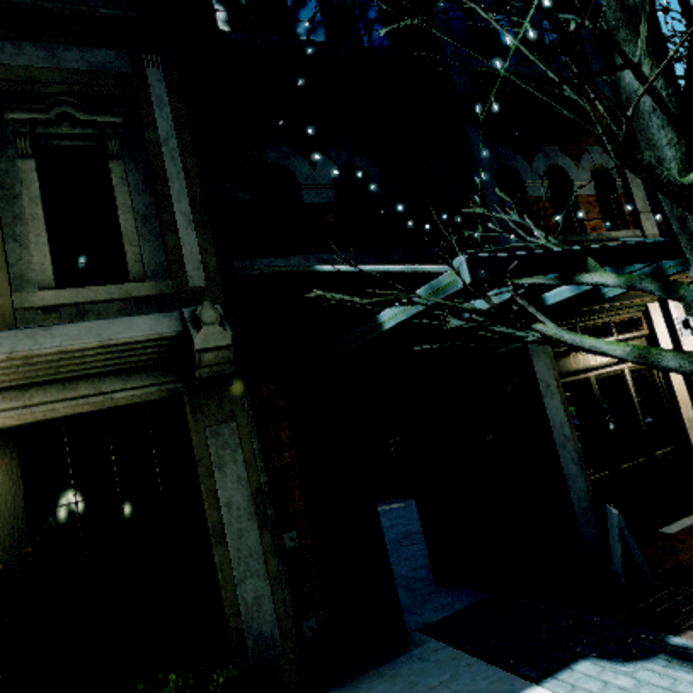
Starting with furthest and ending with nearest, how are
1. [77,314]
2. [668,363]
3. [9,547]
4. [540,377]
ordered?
[540,377]
[77,314]
[9,547]
[668,363]

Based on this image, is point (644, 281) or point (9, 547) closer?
point (644, 281)

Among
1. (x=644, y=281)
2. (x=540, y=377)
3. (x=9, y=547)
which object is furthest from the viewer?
(x=540, y=377)

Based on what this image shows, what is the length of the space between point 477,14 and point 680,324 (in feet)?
18.5

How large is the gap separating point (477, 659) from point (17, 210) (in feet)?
19.2

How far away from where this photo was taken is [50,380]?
173 inches

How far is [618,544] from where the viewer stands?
6101mm

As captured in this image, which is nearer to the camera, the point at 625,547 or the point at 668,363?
the point at 668,363

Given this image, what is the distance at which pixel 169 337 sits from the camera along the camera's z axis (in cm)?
471

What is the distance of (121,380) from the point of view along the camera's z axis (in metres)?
4.62

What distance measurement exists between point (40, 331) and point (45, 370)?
328 millimetres

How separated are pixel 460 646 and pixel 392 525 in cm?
699

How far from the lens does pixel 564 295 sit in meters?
5.05

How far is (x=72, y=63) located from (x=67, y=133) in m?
0.72

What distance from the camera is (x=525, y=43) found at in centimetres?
876

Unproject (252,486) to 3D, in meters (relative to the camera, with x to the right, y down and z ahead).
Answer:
(-0.85, 1.26, 4.91)

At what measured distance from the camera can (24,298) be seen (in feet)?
15.1

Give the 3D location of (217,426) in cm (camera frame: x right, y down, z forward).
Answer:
(-118, 73, 497)

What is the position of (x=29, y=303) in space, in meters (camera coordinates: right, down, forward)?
(-2.69, -0.36, 4.62)

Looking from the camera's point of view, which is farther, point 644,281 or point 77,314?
point 77,314

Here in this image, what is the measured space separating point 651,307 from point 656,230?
4.16 feet

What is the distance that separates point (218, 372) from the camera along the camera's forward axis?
15.8 feet

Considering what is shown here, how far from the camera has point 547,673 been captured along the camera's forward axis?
4562 millimetres
